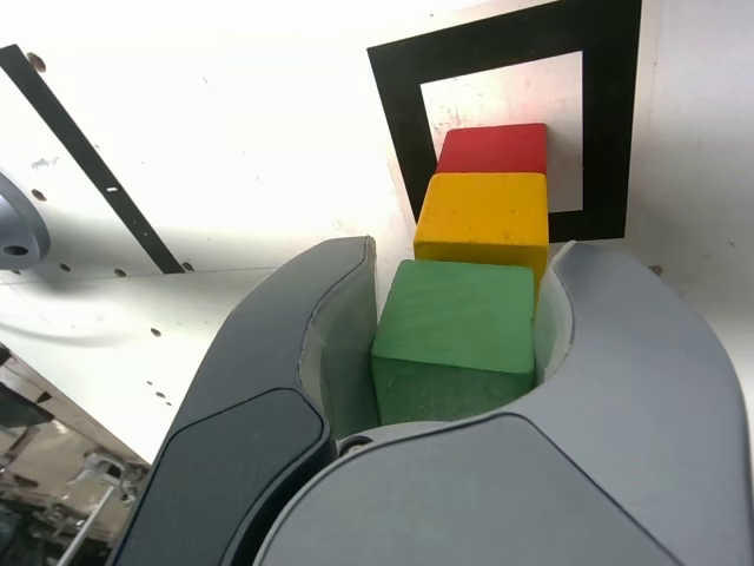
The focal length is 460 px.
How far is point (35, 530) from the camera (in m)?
3.556
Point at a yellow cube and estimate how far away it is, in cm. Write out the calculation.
Pixel: (480, 217)
Edges: (423, 204), (547, 231)
Size in pixels = √((547 - 423)² + (231 - 204)²) = 127 px
Physical size ≈ 4.1 cm
Depth = focal length · physical size / size in pixels = 460 · 4.1 / 127 = 14.9 cm
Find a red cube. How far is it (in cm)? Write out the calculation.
Pixel: (498, 147)
Edges: (442, 149), (546, 149)
Size in pixels = 546 - 442 = 104 px
Physical size ≈ 4.0 cm
Depth = focal length · physical size / size in pixels = 460 · 4.0 / 104 = 17.7 cm
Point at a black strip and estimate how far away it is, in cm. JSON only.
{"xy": [79, 150], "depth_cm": 26.0}
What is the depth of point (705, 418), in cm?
5.9
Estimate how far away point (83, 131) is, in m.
0.249
